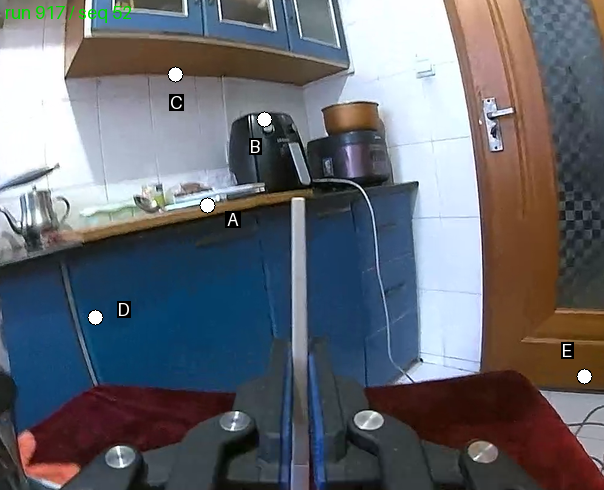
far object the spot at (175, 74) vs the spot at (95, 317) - The spot at (175, 74)
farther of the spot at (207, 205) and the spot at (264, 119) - The spot at (264, 119)
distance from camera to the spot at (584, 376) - 97 centimeters
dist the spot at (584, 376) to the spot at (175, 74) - 184 centimeters
